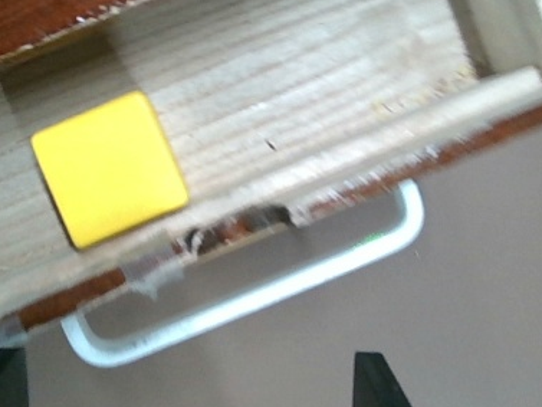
[request] If you covered the left half of this photo with your hand, would most of the block at (109, 170) still be visible? Answer in JSON.
[reply] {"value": "no"}
[request] If you listed the objects in the order a Hebrew reader scans a line, which comes first, the block at (109, 170) or the handle? Answer in JSON.
[reply] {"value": "the handle"}
